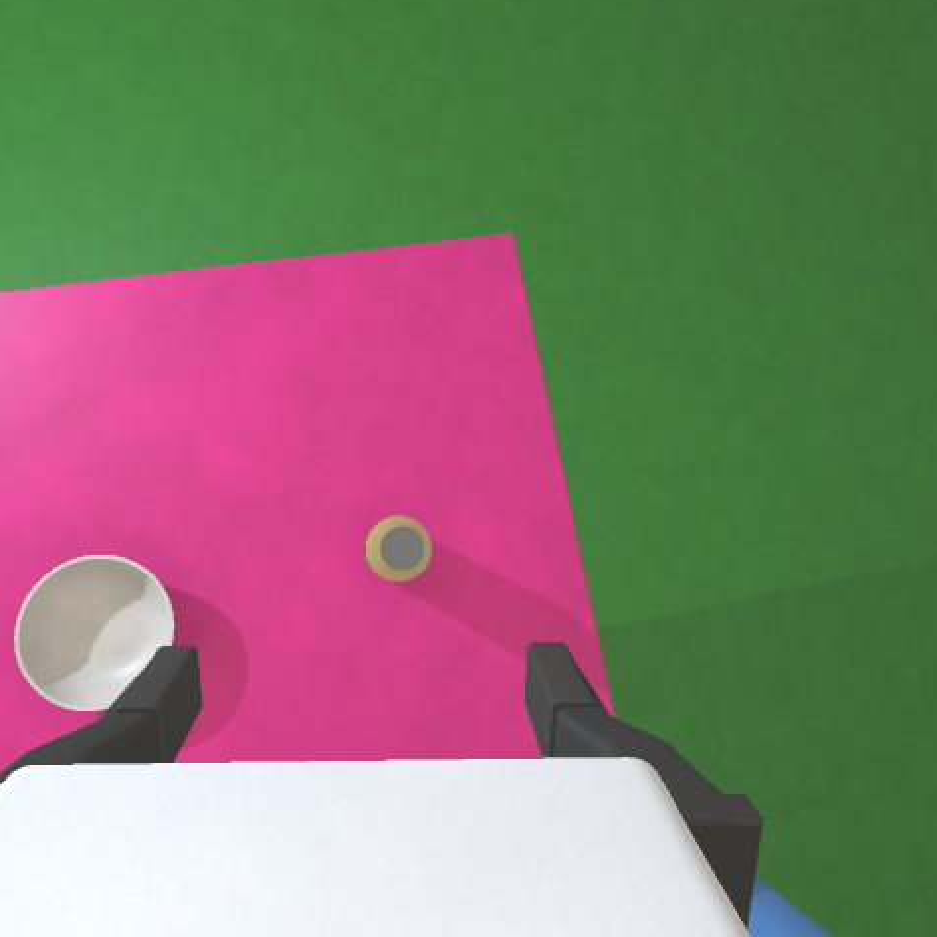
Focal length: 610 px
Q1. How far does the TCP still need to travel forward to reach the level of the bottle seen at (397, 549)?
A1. around 26.3 centimetres

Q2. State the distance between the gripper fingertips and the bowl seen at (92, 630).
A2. around 42.2 centimetres

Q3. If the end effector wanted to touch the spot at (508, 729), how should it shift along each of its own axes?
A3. right 9.7 centimetres, down 24.6 centimetres, forward 31.2 centimetres

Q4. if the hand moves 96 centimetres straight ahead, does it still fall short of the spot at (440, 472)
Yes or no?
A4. no

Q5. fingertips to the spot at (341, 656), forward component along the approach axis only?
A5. around 32.4 centimetres

